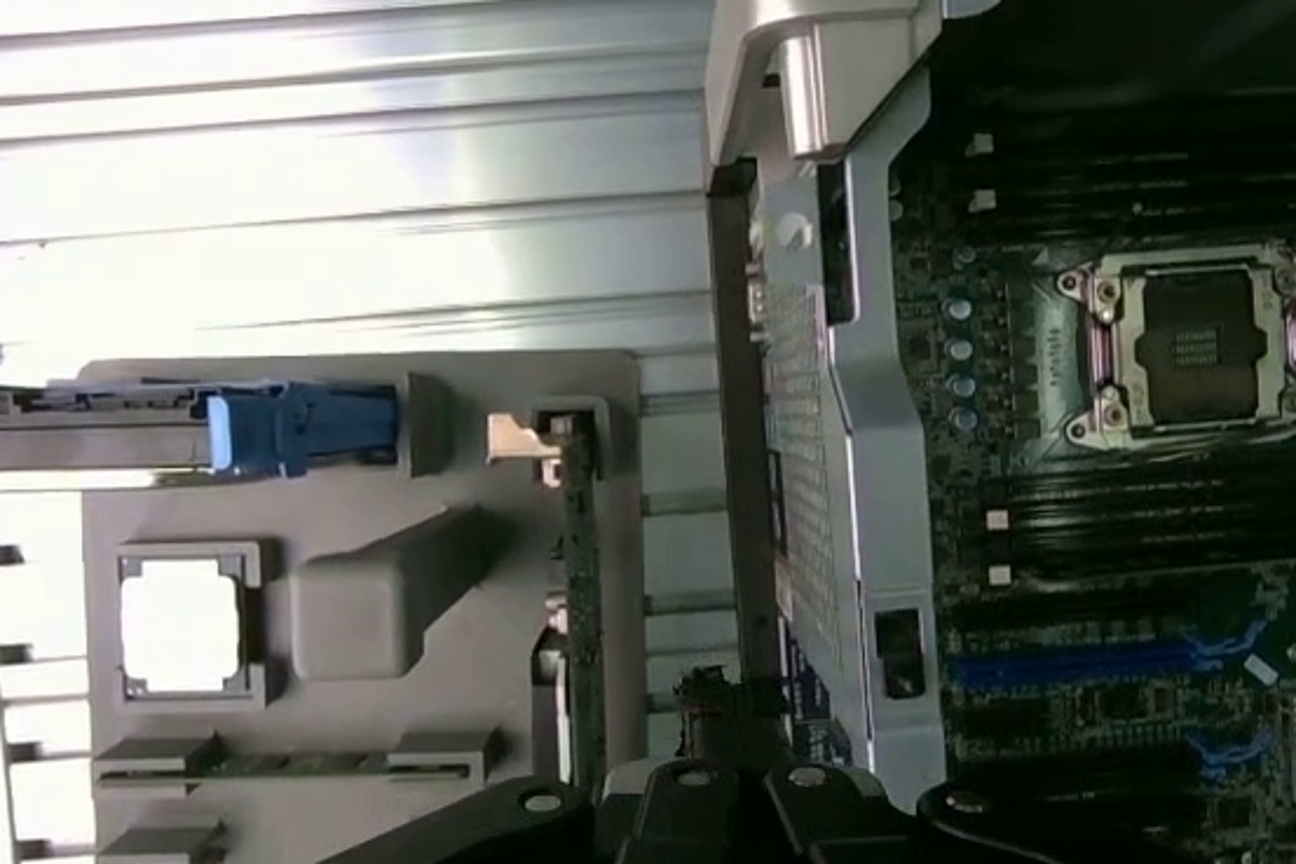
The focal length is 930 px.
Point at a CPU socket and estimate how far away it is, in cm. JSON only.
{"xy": [1194, 336], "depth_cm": 34.6}
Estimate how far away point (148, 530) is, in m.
0.358
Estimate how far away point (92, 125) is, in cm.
36.2
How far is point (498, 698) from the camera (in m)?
0.363
